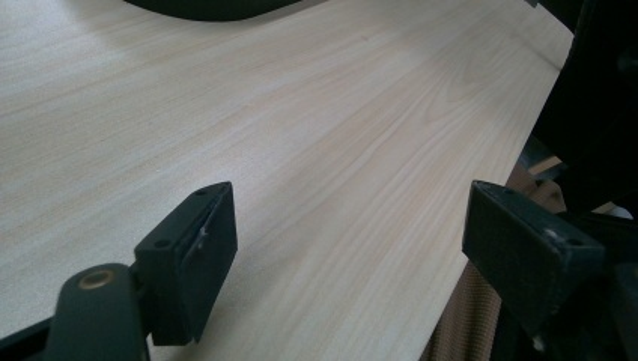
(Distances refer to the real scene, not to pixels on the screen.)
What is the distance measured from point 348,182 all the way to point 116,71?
12.7cm

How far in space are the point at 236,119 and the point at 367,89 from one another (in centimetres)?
9.8

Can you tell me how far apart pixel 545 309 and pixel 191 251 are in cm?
7.6

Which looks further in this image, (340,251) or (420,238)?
(420,238)

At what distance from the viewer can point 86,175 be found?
0.129 metres

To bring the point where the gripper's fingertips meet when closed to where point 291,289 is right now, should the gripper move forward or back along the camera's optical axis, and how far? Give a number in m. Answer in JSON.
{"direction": "forward", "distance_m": 0.026}

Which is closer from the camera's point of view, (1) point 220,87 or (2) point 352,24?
(1) point 220,87

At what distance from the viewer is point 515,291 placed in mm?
78

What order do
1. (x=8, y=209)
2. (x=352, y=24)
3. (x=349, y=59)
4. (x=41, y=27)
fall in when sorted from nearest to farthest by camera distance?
1. (x=8, y=209)
2. (x=41, y=27)
3. (x=349, y=59)
4. (x=352, y=24)

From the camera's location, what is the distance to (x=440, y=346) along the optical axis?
0.217 m

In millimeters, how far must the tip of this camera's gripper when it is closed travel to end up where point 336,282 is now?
52

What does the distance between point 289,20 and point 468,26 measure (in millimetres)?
219

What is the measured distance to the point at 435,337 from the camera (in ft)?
0.718

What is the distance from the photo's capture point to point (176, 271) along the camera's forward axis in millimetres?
63

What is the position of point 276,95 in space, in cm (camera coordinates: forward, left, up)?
(18.8, 2.5, 4.9)

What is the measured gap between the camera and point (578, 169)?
1.469 feet

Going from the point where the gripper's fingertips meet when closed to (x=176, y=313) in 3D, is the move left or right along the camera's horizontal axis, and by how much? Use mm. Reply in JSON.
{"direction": "left", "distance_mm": 38}

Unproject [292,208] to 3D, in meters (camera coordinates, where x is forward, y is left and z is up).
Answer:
(0.158, 0.013, -0.013)

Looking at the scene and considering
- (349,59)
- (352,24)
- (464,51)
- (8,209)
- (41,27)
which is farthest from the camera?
(464,51)

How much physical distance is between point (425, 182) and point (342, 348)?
0.111 meters

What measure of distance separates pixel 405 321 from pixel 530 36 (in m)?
0.415

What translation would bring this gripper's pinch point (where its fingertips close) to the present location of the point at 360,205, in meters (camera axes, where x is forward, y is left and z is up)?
(0.061, -0.012, -0.006)

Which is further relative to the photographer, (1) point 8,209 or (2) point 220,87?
(2) point 220,87

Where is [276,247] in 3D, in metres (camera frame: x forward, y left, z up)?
(0.146, 0.019, -0.030)

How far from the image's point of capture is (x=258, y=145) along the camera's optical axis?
6.60 inches

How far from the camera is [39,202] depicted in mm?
119

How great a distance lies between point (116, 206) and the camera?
128 mm
